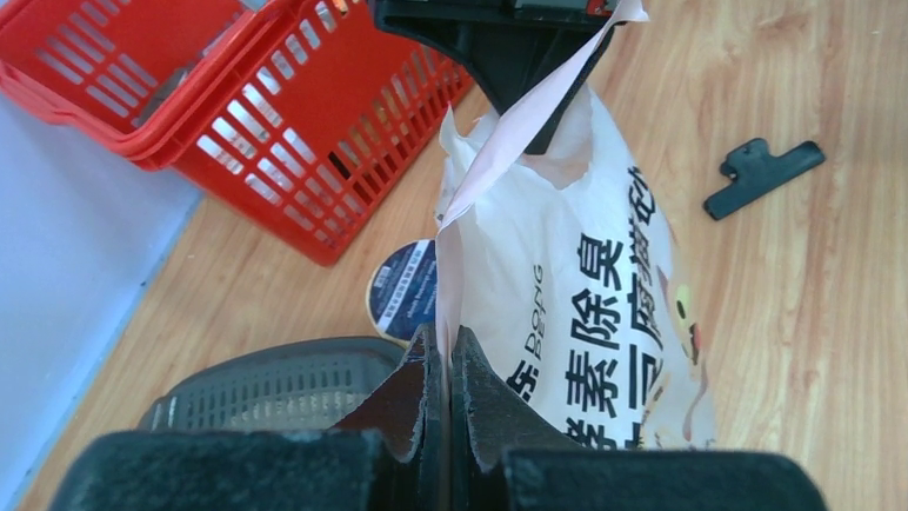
**Scanning sideways across the image, starting from which edge, right or left, would the black clip turn up sooner?
A: right
B: left**
A

**To centre the black clip by trimming the frame, which side should I trim, right or left?
A: left
B: right**
A

